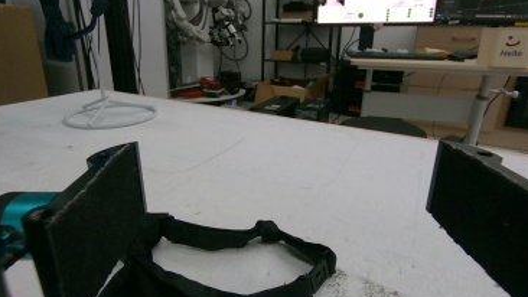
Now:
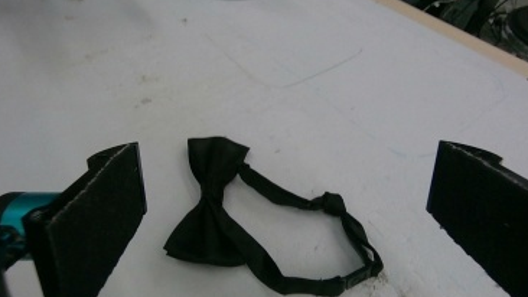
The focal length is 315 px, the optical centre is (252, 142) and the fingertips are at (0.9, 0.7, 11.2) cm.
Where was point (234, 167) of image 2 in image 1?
[157, 225]
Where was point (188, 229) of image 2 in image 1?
[117, 289]
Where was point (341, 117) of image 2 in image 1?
[246, 177]
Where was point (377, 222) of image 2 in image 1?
[313, 236]
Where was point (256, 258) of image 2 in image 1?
out of view
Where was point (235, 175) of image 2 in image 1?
[160, 238]
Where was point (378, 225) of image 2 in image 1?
[316, 238]
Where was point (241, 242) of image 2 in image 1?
[186, 288]
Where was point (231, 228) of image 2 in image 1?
[170, 277]
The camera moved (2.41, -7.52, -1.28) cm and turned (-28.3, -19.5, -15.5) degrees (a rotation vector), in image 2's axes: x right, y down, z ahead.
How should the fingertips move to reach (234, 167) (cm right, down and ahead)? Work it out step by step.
Match in image 1: (157, 225)
Lens distortion: small
Corrected for the turn = (157, 225) rotated by (28.3, 19.5, 15.5) degrees = (271, 53)
Disparity in y = 53 - 167 = -114 px
Pixels from centre = 53 - 142 = -89 px
Depth = (focal length · move down - pixels from centre · move ahead) / disparity = (315 · (-7.52) - (-89) · (-1.28)) / (-114) = (-2368.8 - 113.92) / (-114) = -2482.72 / (-114) = 21.8 cm
Right of the camera = (x - centre x) · depth / focal length = (234 - 252) · 21.8 / 315 = -1.2 cm
Down from the camera = (y - centre y) · depth / focal length = (167 - 142) · 21.8 / 315 = 1.7 cm
From the fingertips = (right, down, depth) - fingertips = (-1.2, 1.7, 21.8) - (0.9, 0.7, 11.2) = (-2.1, 1.0, 10.6) cm
Would the fingertips close on that exact spot? no
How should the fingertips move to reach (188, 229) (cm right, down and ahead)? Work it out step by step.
Match in image 1: (117, 289)
Lens distortion: small
Corrected for the turn = (117, 289) rotated by (28.3, 19.5, 15.5) degrees = (228, 98)
Disparity in y = 98 - 229 = -131 px
Pixels from centre = 98 - 142 = -44 px
Depth = (focal length · move down - pixels from centre · move ahead) / disparity = (315 · (-7.52) - (-44) · (-1.28)) / (-131) = (-2368.8 - 56.32) / (-131) = -2425.12 / (-131) = 18.5 cm
Right of the camera = (x - centre x) · depth / focal length = (188 - 252) · 18.5 / 315 = -3.8 cm
Down from the camera = (y - centre y) · depth / focal length = (229 - 142) · 18.5 / 315 = 5.1 cm
From the fingertips = (right, down, depth) - fingertips = (-3.8, 5.1, 18.5) - (0.9, 0.7, 11.2) = (-4.7, 4.4, 7.3) cm
Would the fingertips close on that exact spot? no
